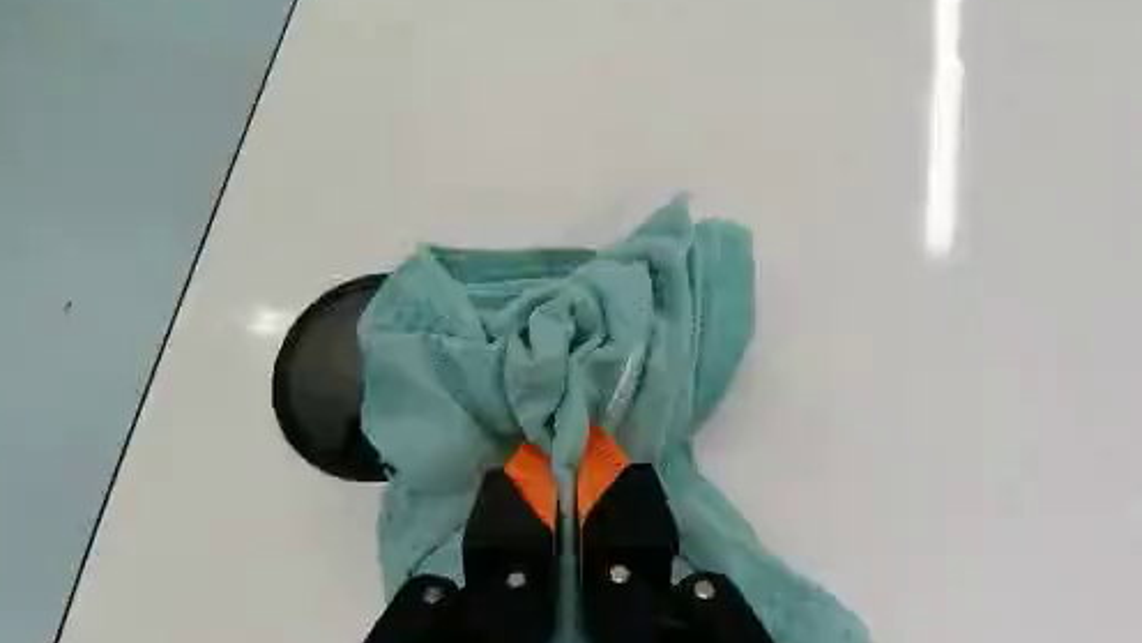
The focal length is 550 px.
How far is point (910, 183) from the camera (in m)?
0.245
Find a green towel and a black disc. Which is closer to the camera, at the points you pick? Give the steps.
Green towel: pixel (491, 346), depth ≈ 17.1 cm
Black disc: pixel (318, 362), depth ≈ 23.1 cm
Depths: 17.1 < 23.1
Answer: green towel
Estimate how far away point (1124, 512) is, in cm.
20.5
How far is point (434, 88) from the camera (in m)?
0.267
